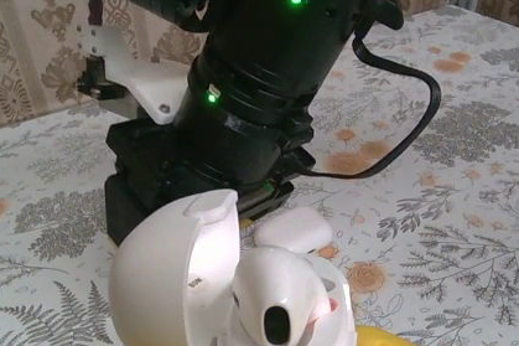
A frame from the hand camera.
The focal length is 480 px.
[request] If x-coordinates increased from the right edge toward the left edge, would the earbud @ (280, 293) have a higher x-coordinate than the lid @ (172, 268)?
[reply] No.
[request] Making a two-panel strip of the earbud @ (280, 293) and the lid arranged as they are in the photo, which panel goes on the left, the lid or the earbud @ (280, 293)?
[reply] The lid.
